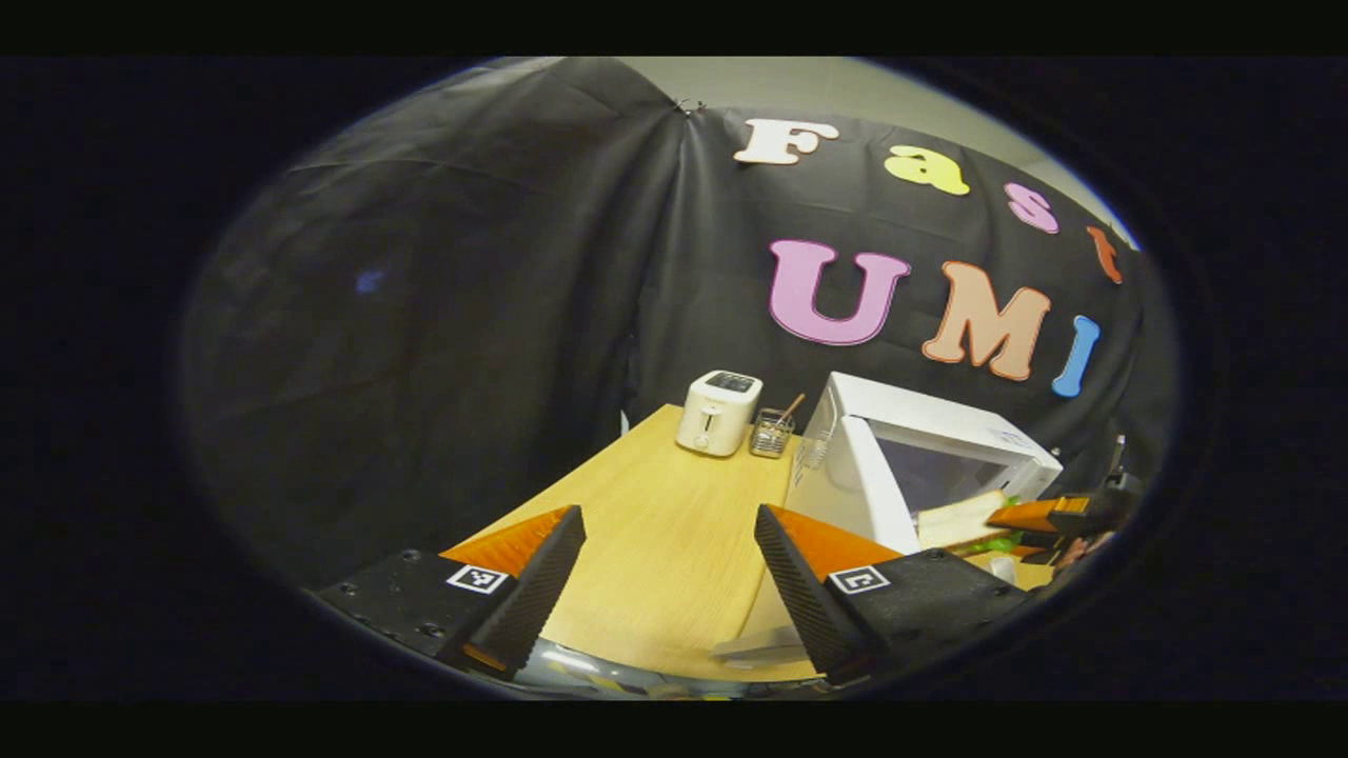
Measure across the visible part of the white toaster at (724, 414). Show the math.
Physical size ~ 12.8 cm
Edge pixels: (685, 403), (748, 422)
Apparent size = sqrt((748 - 685)**2 + (422 - 403)**2) = 66 px
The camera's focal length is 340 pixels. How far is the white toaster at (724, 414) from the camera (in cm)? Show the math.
Distance from the camera = focal length * physical size / apparent size = 340 * 12.8 / 66 = 65.9 cm
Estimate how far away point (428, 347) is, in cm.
39.4
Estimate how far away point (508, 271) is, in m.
0.476
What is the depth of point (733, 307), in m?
0.786
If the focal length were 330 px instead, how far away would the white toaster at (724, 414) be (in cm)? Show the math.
Distance from the camera = focal length * physical size / apparent size = 330 * 12.8 / 66 = 64.0 cm
